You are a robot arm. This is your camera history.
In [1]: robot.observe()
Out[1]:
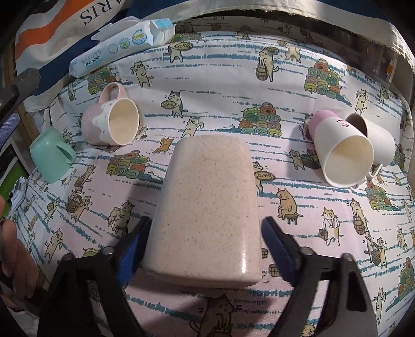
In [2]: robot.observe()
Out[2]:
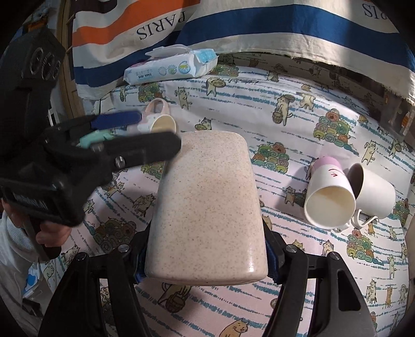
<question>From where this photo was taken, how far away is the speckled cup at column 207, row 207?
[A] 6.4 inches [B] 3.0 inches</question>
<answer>B</answer>
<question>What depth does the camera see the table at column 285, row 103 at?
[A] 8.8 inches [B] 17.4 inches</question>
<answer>A</answer>
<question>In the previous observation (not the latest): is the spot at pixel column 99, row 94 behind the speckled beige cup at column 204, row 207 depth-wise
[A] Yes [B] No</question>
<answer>A</answer>
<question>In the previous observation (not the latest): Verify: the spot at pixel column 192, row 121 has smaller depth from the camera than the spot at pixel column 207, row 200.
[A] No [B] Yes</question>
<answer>A</answer>
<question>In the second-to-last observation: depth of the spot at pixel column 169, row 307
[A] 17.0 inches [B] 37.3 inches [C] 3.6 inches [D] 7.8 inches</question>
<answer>C</answer>
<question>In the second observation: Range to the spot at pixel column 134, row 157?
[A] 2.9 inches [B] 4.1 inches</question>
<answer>A</answer>
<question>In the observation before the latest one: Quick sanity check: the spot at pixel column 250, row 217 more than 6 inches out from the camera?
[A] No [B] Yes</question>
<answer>A</answer>
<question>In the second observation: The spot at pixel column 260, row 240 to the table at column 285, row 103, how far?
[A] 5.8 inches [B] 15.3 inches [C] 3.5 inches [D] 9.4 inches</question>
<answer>D</answer>
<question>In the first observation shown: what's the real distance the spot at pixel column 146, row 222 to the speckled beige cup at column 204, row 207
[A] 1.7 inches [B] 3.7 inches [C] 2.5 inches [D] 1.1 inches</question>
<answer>A</answer>
